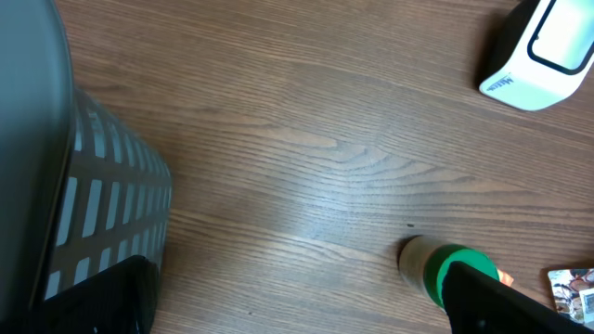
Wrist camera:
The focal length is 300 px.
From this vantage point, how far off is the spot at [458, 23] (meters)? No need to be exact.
0.40 meters

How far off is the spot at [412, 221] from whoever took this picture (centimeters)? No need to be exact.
37 centimeters

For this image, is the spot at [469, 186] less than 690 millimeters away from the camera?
yes

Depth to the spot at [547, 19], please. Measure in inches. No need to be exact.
13 inches

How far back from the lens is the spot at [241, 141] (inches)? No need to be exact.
14 inches

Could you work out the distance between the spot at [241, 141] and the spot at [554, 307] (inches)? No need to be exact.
18 inches

